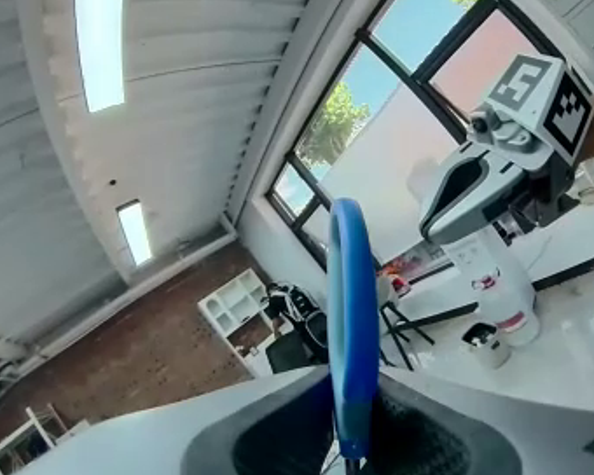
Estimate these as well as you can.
what is distance of the spot at pixel <247, 215> to the camera
In m, please. Number only.
Answer:
4.62
Straight-line distance, the spot at pixel <282, 37> to the spot at pixel <247, 215>? In m, please. Number only.
Answer:
2.97
what depth is the spot at pixel <531, 105> at
In m, please. Number only.
Answer:
0.15
Tell me the distance from the camera to the spot at pixel <313, 151>. In m, please. Number only.
Answer:
3.34
Estimate how far from the lens the spot at pixel <322, 215> is. In m, please. Number only.
Answer:
3.84
Figure out whether the spot at pixel <355, 180> or the spot at pixel <131, 77> is nearer the camera.
Answer:
spot at pixel <131, 77>
Length of the straight line joining the spot at pixel <313, 151> and the spot at pixel <355, 180>? In m, please. Number only.
Answer:
0.71
